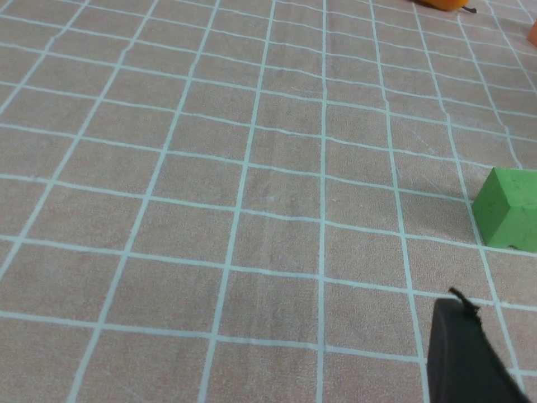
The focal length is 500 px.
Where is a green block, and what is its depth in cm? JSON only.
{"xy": [517, 209], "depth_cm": 27.9}
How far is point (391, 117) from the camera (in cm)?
39.3
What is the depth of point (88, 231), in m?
0.259
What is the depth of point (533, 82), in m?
0.484
